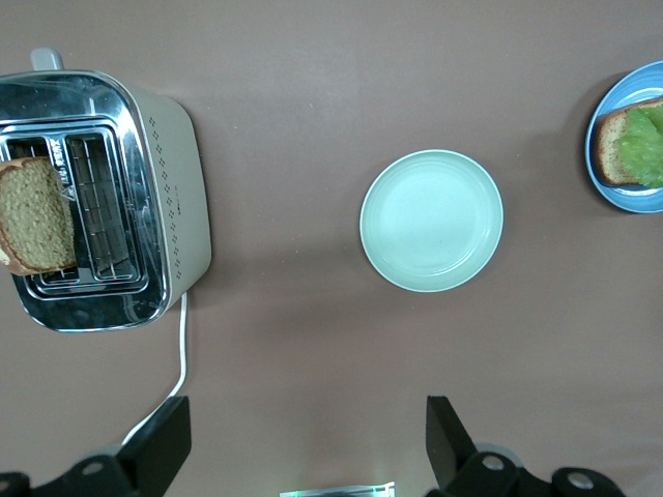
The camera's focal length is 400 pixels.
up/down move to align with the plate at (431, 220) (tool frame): Up by 0.073 m.
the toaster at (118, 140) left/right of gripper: Left.
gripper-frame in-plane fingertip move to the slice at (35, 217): Left by 0.265 m; up by 0.077 m.
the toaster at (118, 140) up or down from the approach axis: Up.
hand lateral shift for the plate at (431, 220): Right by 0.146 m.
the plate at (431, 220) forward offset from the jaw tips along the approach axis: 0.412 m.
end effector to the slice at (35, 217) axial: 0.209 m.
